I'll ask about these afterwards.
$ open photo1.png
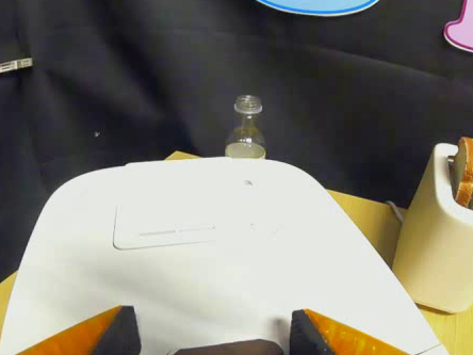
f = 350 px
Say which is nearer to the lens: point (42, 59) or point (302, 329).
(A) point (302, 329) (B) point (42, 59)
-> A
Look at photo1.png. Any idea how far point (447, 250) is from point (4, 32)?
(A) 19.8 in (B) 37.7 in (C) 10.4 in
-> B
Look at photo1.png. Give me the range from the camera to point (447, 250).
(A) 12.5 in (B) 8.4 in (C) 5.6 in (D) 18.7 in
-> A
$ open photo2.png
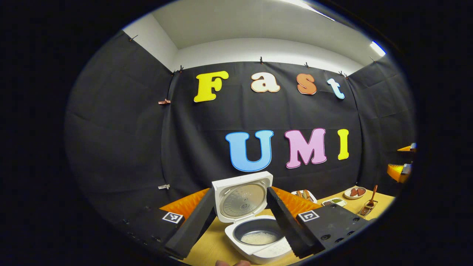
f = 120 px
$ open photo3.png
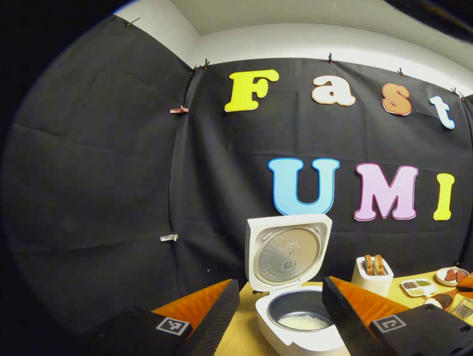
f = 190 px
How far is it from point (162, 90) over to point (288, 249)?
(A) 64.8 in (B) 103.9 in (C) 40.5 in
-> C
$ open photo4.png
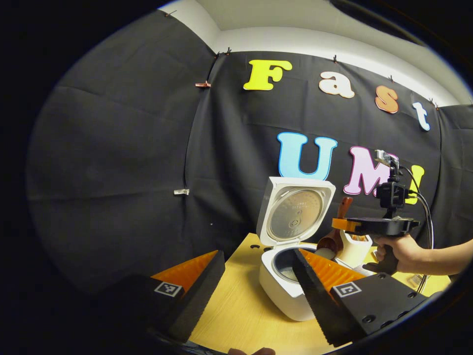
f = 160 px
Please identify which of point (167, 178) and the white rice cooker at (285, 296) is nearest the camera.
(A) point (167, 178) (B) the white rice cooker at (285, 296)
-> B
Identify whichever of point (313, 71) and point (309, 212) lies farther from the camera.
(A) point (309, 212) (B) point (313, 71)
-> B
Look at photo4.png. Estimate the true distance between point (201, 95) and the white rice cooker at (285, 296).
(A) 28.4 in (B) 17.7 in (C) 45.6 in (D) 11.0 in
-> C
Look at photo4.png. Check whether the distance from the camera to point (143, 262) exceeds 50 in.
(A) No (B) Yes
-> A
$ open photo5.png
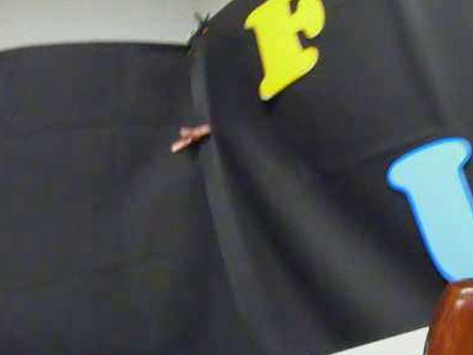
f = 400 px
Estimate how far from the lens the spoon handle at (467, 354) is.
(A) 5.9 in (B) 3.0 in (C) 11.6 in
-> B
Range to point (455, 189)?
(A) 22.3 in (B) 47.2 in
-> A
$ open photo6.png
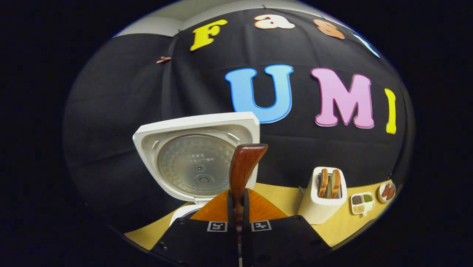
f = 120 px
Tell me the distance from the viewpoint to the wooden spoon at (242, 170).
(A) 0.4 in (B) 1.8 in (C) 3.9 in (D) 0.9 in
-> C
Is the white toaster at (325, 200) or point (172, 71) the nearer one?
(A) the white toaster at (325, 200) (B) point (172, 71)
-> A
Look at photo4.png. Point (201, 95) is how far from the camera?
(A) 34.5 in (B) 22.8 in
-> A
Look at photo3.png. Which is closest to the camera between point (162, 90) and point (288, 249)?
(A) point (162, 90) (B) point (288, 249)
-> B
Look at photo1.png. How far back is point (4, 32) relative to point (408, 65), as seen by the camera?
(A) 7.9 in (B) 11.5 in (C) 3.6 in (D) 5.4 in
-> C
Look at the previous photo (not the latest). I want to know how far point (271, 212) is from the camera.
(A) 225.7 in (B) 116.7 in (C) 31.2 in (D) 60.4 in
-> C
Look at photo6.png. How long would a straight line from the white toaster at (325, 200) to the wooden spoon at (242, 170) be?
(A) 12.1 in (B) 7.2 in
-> A
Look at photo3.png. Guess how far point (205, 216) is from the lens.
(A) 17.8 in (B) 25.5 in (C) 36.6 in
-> C
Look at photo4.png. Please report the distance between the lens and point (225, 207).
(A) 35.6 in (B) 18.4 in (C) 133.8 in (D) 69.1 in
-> A
